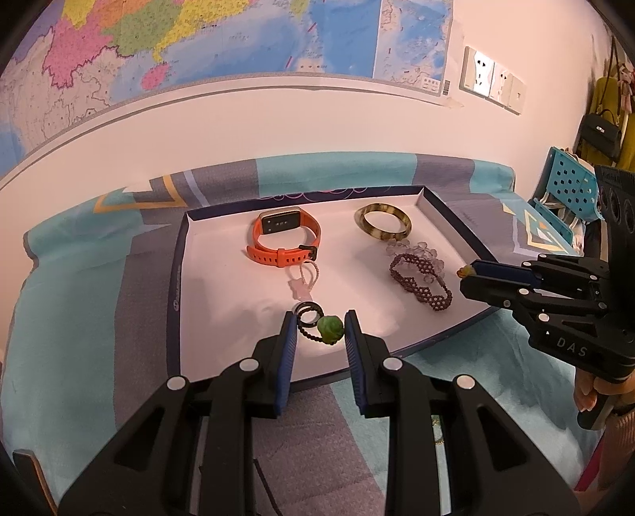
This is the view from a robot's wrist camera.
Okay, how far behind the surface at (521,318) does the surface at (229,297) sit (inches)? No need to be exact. About 3 inches.
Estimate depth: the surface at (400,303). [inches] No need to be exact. Approximately 8 inches.
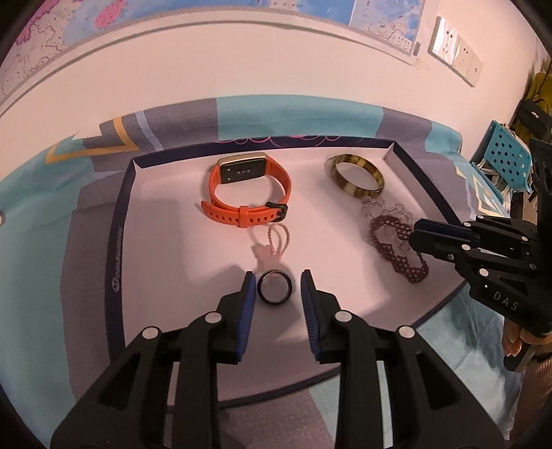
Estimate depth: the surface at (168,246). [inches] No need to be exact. Approximately 5 inches.
